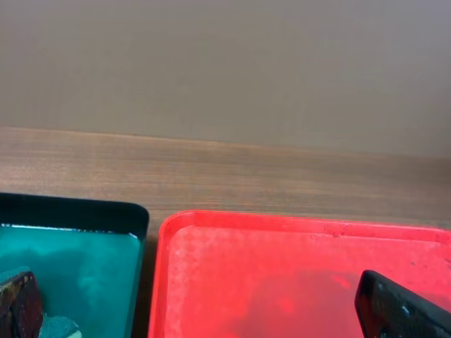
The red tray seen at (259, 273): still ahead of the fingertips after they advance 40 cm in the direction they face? No
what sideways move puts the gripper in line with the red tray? 6 cm right
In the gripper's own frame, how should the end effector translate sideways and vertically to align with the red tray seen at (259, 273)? 6 cm right; 17 cm down
